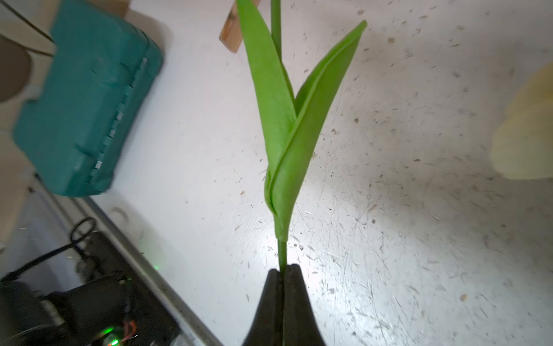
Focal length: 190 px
Operator: Depth estimate for the surface at (288,332), please.
(1) 0.062 meters (2) 0.120 meters
Robot: 1
Operator: Identify whichever of the surface at (236,127) and the surface at (136,95) lies farther from the camera.
(1) the surface at (236,127) (2) the surface at (136,95)
Robot: 2
Operator: What is the direct line distance between the surface at (101,240) and the surface at (136,95)?
(1) 0.204 meters (2) 0.349 meters
Robot: 1
Operator: Could you work out the distance between the surface at (335,332) and the surface at (288,332)?
(1) 0.167 meters (2) 0.102 meters
Robot: 1
Operator: Is the surface at (335,332) nearer to the camera than the surface at (190,129), or the other way round?
(1) the surface at (335,332) (2) the surface at (190,129)
Robot: 1
Operator: Tell me how far into the scene the surface at (200,263) sits, measured from the camera.
(1) 0.116 meters (2) 0.239 meters
Robot: 2
